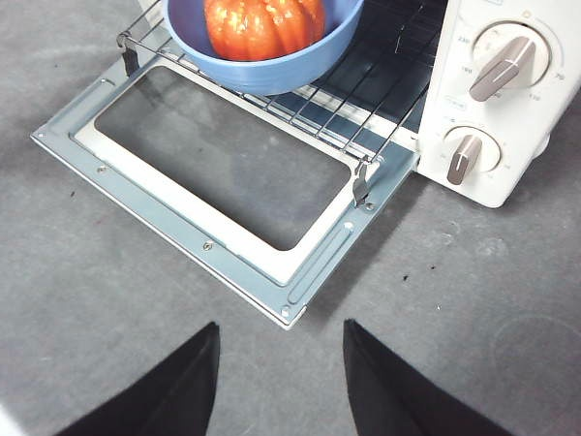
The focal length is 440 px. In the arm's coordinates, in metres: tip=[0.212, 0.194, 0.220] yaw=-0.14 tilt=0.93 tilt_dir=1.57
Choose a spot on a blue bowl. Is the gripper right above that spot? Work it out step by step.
Blue bowl: pixel (281, 75)
Where the gripper would land: (332, 429)
Error right in the image ~ -0.012 m
Error up in the image ~ 0.187 m
Image right, in the arm's axes = (cos(yaw), sin(yaw)) = (cos(-0.14), sin(-0.14)) = (0.990, -0.140)
Image up, in the arm's axes = (-sin(yaw), cos(yaw)) = (0.140, 0.990)
Move = error right * image right + error up * image up = -0.012 * (0.990, -0.140) + 0.187 * (0.140, 0.990) = (0.014, 0.187) m
Target = tip + move = (0.212, 0.194) + (0.014, 0.187) = (0.226, 0.381) m
Length of the move = sqrt(0.014**2 + 0.187**2) = 0.188 m
Lined up (within 0.02 m)? 0.188 >= 0.02, so no
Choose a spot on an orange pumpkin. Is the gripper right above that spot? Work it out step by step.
Orange pumpkin: pixel (248, 29)
Where the gripper would land: (332, 429)
Error right in the image ~ -0.031 m
Error up in the image ~ 0.216 m
Image right, in the arm's axes = (cos(yaw), sin(yaw)) = (cos(-0.14), sin(-0.14)) = (0.990, -0.140)
Image up, in the arm's axes = (-sin(yaw), cos(yaw)) = (0.140, 0.990)
Move = error right * image right + error up * image up = -0.031 * (0.990, -0.140) + 0.216 * (0.140, 0.990) = (0.000, 0.218) m
Target = tip + move = (0.212, 0.194) + (0.000, 0.218) = (0.212, 0.412) m
Length of the move = sqrt(0.000**2 + 0.218**2) = 0.218 m
Lined up (within 0.02 m)? 0.218 >= 0.02, so no
